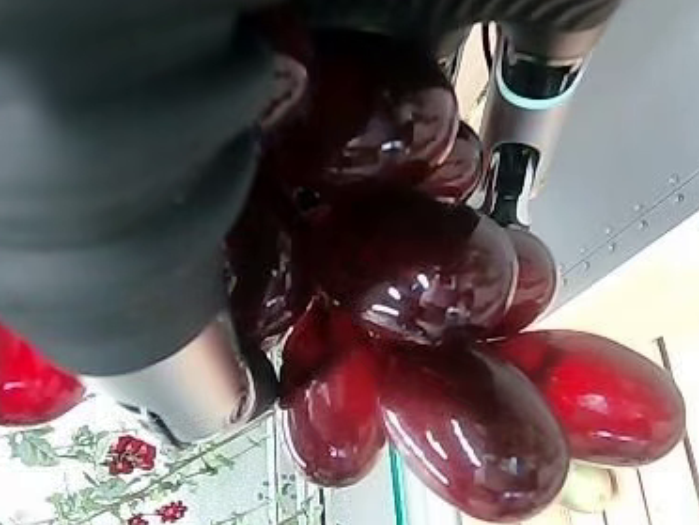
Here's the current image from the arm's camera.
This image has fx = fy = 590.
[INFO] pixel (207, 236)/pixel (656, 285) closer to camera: Pixel (207, 236).
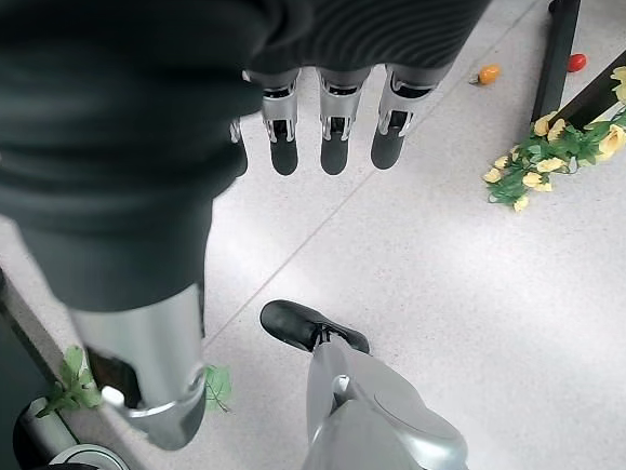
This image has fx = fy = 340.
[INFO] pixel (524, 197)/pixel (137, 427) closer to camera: Pixel (137, 427).
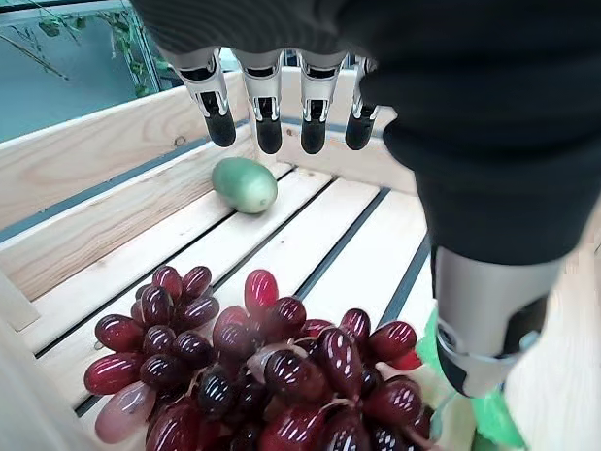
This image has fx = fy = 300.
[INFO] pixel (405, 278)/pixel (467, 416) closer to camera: Pixel (467, 416).
